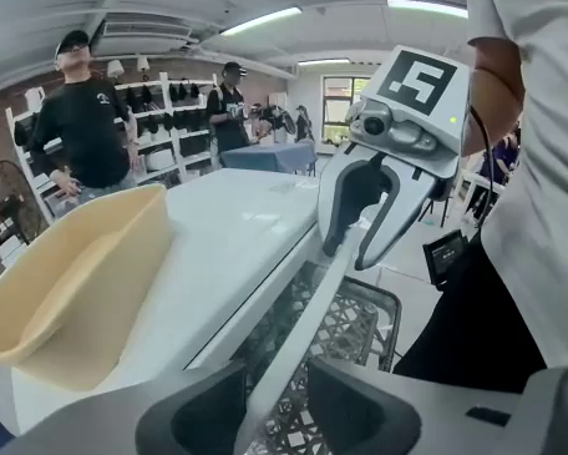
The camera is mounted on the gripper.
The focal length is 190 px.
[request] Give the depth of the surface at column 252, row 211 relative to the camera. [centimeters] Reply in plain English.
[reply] From the viewpoint of this photo, the surface at column 252, row 211 is 22 centimetres away.
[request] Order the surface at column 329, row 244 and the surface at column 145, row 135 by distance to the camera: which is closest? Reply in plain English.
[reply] Comparing the surface at column 329, row 244 with the surface at column 145, row 135, the nearer to the camera is the surface at column 329, row 244.
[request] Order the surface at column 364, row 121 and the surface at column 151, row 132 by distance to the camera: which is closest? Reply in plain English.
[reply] In this photo, of the surface at column 364, row 121 and the surface at column 151, row 132, the one closer to the camera is the surface at column 364, row 121.
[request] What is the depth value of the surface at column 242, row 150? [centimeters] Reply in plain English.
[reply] From the viewpoint of this photo, the surface at column 242, row 150 is 187 centimetres away.
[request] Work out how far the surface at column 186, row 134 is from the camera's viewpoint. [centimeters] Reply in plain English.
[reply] Measured from the camera, the surface at column 186, row 134 is 285 centimetres away.
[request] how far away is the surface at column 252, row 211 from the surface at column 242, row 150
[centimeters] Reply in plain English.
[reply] The vector from the surface at column 242, row 150 to the surface at column 252, row 211 has a length of 186 centimetres.
